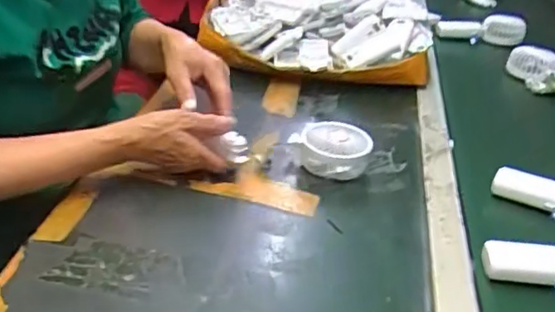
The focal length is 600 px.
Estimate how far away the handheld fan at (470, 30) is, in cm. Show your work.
Edges: (437, 22), (526, 33)
True span ~ 18.2 cm
Span in the image = sqrt((526 - 437)**2 + (33 - 22)**2) = 90 px
Depth = focal length * true span / span in the image = 600 * 18.2 / 90 = 121.3 cm
